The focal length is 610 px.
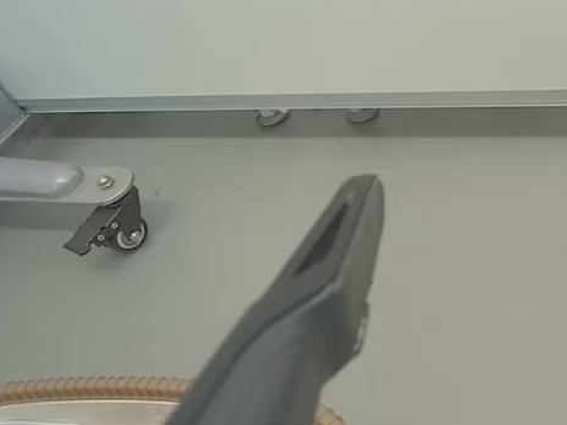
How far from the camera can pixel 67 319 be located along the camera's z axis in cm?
65.7

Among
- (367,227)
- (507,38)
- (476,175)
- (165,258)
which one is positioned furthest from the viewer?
(165,258)

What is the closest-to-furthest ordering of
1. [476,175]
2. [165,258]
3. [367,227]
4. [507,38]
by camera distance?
[367,227]
[507,38]
[476,175]
[165,258]

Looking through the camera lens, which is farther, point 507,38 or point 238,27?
point 238,27

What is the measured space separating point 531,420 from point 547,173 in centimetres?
23.8

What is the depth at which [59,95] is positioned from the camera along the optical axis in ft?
2.519

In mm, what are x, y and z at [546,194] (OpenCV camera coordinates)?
(240, -13, 527)

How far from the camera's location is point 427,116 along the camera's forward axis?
0.660m

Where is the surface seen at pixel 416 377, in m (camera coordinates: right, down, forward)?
(0.101, 0.128, 0.471)

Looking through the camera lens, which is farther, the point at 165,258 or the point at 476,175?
the point at 165,258

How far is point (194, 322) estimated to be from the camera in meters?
0.594

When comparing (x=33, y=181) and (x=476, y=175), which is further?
(x=33, y=181)

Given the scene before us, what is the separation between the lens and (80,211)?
75.8 cm

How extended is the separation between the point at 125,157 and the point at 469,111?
41.2 centimetres

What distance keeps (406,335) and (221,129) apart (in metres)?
0.382

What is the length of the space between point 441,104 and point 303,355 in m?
0.522

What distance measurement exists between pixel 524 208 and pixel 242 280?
269mm

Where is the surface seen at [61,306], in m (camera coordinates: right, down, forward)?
(-0.200, 0.086, 0.671)

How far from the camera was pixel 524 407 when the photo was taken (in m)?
0.421

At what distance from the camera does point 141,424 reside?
39.9 cm

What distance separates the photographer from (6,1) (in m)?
0.675

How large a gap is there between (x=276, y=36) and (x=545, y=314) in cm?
35.0

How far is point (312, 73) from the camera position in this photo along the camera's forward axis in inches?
23.67
